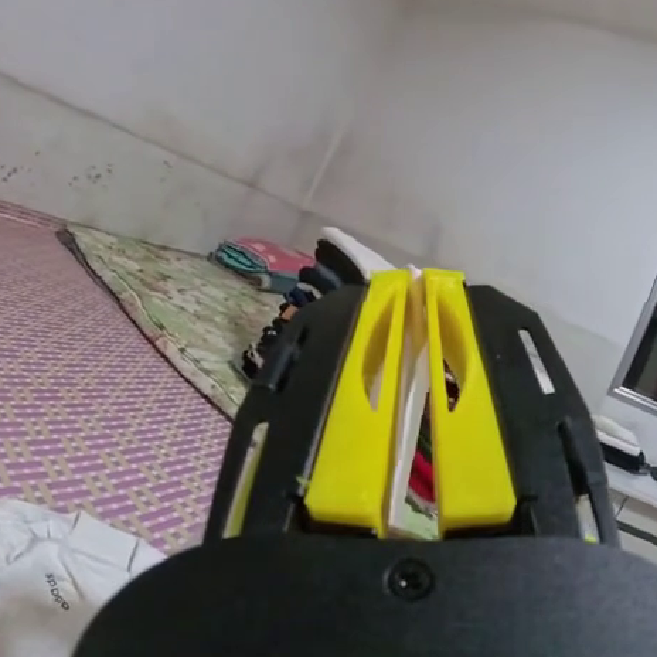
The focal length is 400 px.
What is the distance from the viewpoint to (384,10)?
95.74 inches

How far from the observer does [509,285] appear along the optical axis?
6.972 feet

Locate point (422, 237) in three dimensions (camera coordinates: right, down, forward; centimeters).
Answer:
(59.1, -58.1, 245.0)

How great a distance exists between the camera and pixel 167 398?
1040mm

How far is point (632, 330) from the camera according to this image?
174.5cm

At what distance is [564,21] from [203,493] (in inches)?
123.42

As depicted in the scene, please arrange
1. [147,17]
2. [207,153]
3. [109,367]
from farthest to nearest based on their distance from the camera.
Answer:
[207,153] → [147,17] → [109,367]

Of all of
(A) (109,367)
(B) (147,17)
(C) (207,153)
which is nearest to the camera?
(A) (109,367)

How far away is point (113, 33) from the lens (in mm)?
1529

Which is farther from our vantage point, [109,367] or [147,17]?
[147,17]

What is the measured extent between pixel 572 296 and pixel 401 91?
1.917m

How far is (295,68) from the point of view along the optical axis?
229.7cm

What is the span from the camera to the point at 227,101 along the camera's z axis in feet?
7.013

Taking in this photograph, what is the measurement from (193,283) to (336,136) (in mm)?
1669

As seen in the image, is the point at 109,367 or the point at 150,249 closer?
the point at 109,367

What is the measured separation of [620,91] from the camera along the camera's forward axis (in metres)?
1.660

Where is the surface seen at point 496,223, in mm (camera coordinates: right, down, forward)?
(993, -626, 2178)

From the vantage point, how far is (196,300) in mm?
1711

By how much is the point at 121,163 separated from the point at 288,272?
115.2 centimetres

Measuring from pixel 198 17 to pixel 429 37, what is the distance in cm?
172.5

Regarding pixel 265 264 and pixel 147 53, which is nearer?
pixel 147 53

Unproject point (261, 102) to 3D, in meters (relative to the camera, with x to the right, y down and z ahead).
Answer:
(-0.490, -1.390, 2.283)

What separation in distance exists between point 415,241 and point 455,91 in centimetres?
111.0
